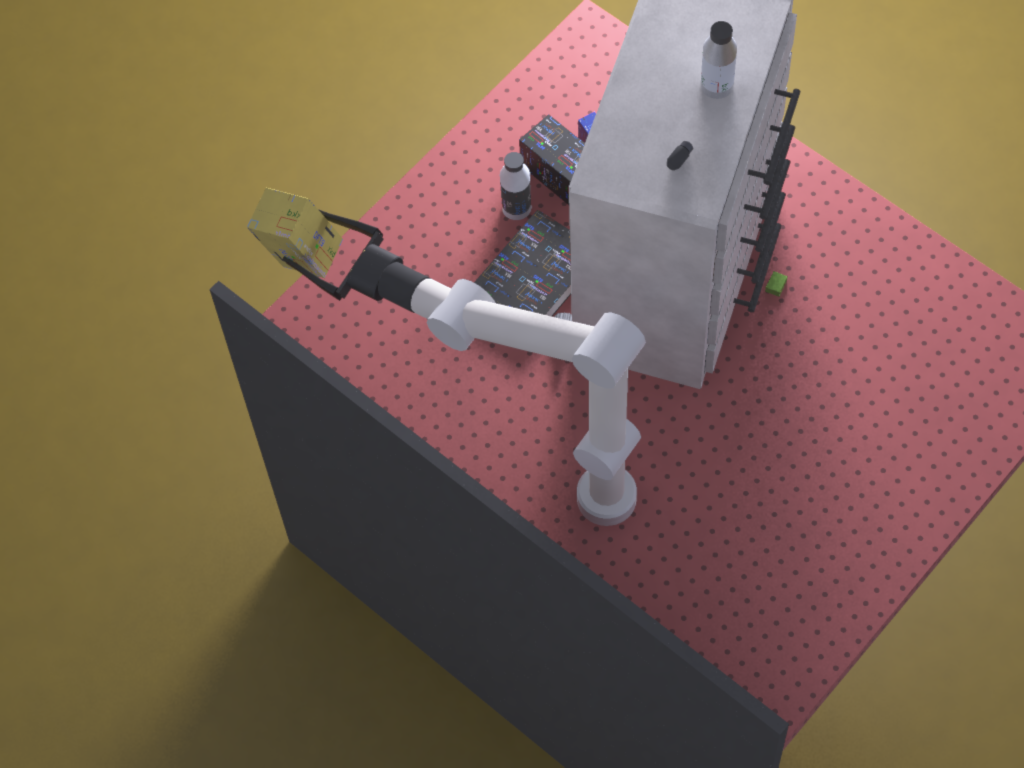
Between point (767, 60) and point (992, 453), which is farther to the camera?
point (992, 453)

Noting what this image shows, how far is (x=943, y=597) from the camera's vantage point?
159.67 inches

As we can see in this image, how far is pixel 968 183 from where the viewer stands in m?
4.460

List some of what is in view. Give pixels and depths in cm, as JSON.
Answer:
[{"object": "bottle", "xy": [719, 61], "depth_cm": 297.8}, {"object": "plug", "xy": [679, 155], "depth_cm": 299.1}]

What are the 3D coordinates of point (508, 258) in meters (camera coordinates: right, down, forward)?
(-0.005, -0.196, 3.459)

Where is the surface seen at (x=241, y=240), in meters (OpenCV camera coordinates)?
(-0.546, -0.290, 4.458)

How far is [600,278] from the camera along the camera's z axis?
10.418 ft

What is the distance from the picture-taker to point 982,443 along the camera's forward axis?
10.887ft

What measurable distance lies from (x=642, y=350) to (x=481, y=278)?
0.294 metres

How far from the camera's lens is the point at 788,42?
123.12 inches

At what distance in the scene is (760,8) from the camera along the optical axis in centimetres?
312.3

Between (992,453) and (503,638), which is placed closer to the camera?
(992,453)

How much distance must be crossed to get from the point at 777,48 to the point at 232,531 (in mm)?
1576

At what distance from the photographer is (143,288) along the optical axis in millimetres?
4415

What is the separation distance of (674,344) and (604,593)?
428 mm

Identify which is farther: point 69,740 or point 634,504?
point 69,740

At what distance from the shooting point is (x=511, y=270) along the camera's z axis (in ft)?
11.314

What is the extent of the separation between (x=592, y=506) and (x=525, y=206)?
0.531m
